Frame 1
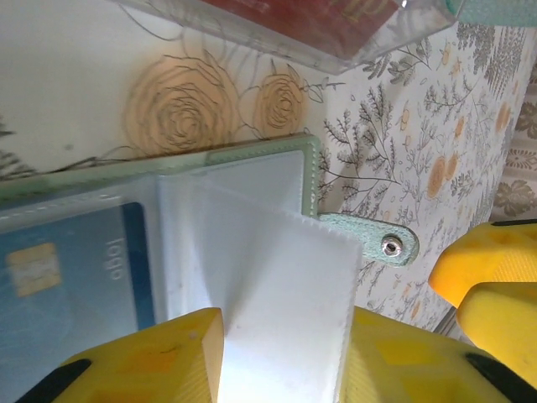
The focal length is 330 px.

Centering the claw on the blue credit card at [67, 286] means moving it 5.1 cm left and 1.9 cm up.
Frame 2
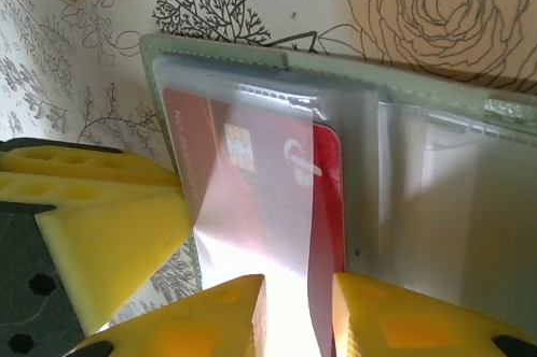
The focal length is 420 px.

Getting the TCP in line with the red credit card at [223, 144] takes 1.9 cm left and 2.5 cm up.
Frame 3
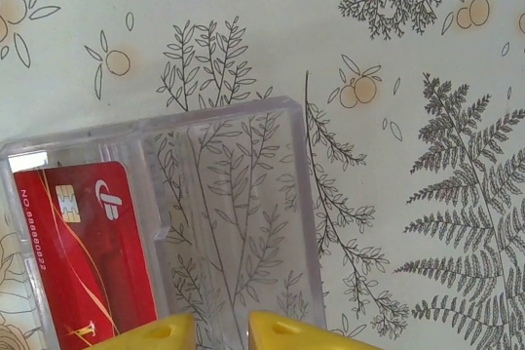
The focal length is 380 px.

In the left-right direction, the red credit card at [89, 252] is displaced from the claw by 3.7 cm left.
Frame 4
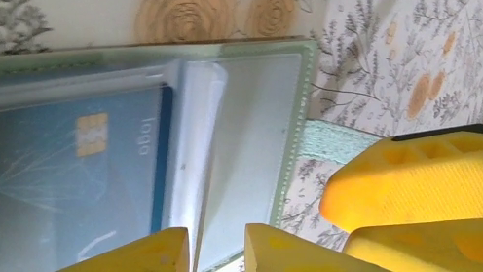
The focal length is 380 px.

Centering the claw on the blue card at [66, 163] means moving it 3.7 cm left and 1.8 cm up.
